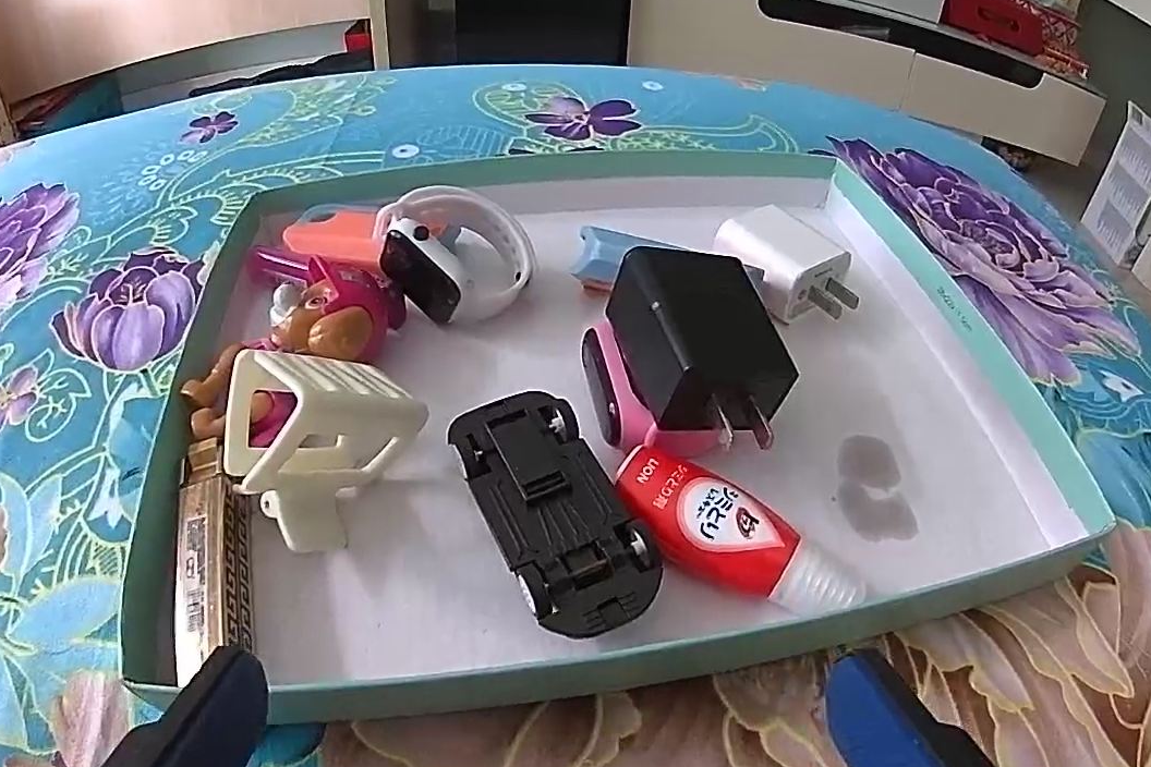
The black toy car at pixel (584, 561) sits 6.4 inches from the camera.
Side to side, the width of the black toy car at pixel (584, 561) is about 1.3 inches.
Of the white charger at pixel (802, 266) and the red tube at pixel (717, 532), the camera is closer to the red tube.
